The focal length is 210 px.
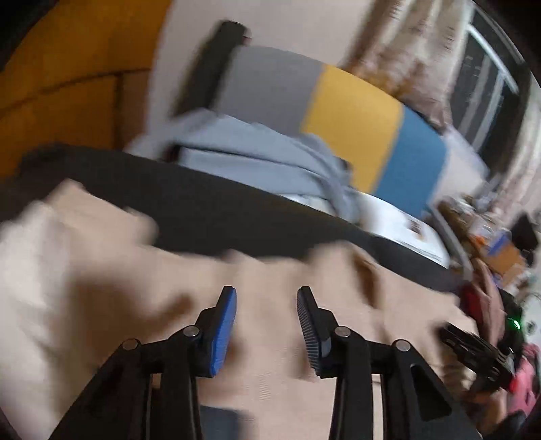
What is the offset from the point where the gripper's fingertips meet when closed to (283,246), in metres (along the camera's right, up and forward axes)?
(0.023, 0.019, 0.153)

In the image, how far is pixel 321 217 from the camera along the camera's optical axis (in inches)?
14.44

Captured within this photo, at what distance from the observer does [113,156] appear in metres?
0.30

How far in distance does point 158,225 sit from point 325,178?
0.53 metres

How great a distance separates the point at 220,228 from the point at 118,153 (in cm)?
28.8

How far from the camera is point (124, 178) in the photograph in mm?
274

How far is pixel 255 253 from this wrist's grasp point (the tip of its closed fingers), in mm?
128

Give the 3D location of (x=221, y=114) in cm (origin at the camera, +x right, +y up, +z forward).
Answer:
(-16.8, 45.5, 68.0)

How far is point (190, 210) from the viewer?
27.3cm

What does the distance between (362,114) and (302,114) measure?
9.77 inches

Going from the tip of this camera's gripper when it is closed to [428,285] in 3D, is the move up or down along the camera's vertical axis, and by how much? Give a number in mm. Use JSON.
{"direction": "down", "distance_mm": 77}

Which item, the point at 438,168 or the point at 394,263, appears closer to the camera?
the point at 394,263

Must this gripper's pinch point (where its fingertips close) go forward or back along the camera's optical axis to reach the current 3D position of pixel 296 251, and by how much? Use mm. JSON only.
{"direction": "forward", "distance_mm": 155}

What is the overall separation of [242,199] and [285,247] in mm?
108

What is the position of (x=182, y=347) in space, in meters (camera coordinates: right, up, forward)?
(-0.031, -0.042, 0.065)

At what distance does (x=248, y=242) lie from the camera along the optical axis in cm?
26.8

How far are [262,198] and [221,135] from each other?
35.1cm

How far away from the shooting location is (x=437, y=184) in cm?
76.9

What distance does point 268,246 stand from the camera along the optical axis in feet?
0.90

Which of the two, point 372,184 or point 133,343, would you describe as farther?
point 372,184

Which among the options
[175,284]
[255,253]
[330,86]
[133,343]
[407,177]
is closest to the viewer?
[133,343]

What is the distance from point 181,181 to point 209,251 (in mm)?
152

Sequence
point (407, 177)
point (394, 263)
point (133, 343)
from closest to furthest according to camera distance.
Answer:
point (133, 343) < point (394, 263) < point (407, 177)

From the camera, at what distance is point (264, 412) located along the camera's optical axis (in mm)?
121

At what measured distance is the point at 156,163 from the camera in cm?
32.8

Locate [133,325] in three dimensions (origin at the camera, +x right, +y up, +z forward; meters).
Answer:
(-0.114, -0.077, 0.139)

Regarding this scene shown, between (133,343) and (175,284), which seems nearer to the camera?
(133,343)
